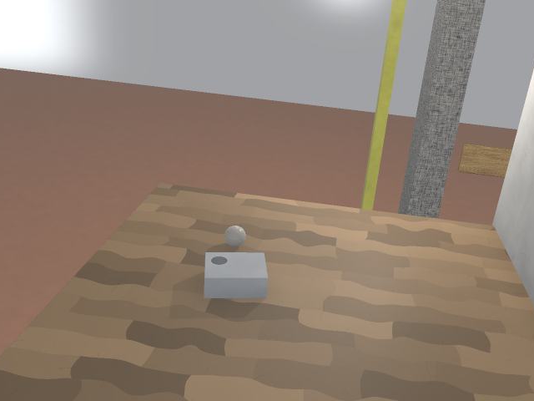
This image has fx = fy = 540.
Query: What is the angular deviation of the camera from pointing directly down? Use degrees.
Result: 66°.
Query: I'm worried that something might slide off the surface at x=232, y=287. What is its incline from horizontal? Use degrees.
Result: 90°.
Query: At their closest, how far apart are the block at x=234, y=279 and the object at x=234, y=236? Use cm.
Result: 7.2 cm.
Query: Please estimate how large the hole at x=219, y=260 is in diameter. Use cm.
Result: 2.7 cm.
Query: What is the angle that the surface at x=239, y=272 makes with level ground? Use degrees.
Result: 0°.
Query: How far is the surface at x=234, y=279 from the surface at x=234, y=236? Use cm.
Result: 15.6 cm.
